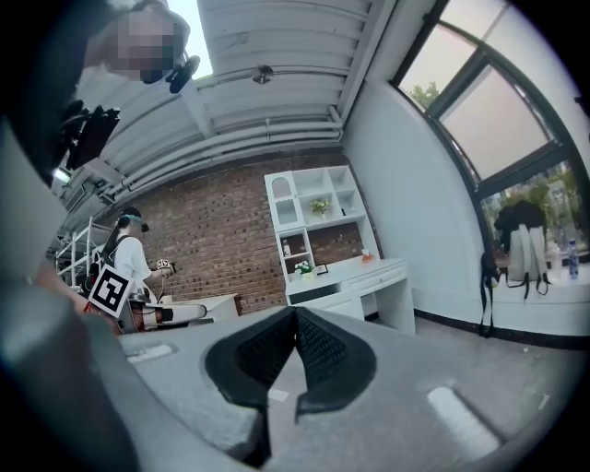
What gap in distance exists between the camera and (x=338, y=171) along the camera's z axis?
1.588 meters

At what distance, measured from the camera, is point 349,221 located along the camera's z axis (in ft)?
5.296

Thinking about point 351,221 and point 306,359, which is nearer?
point 306,359

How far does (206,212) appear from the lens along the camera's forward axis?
160.9 cm

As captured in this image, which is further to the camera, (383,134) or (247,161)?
(247,161)

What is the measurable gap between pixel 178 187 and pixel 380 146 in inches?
107.55

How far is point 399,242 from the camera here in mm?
1313

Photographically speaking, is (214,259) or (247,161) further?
(247,161)

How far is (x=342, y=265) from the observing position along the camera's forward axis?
1540 millimetres

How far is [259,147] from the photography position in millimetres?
1683

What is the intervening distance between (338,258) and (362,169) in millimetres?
1244

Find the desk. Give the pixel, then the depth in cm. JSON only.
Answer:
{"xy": [356, 276], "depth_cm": 93.6}

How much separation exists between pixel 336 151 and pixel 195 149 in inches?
79.37

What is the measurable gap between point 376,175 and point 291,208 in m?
1.107

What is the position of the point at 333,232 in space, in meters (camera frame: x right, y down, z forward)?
(0.460, -0.041, 1.695)

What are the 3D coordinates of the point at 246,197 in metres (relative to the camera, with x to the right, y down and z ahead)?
(-0.635, -0.492, 1.693)

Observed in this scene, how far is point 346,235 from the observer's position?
1704mm

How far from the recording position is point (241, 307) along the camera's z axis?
1434 millimetres
